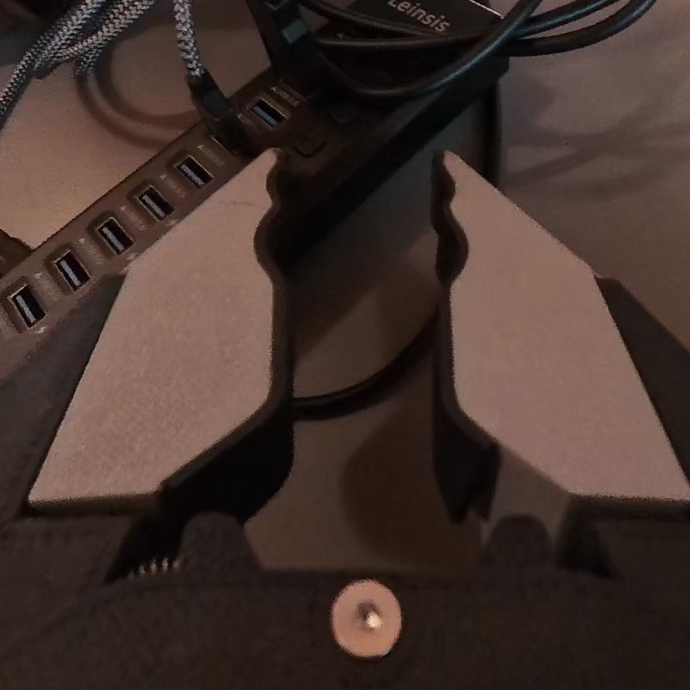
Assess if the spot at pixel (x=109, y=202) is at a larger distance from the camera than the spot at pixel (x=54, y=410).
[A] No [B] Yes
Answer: B
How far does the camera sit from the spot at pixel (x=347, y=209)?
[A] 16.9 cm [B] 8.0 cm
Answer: A
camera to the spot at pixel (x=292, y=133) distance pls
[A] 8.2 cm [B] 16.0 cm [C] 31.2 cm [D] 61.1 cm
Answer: B
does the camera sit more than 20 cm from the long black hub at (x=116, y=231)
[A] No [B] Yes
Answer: A
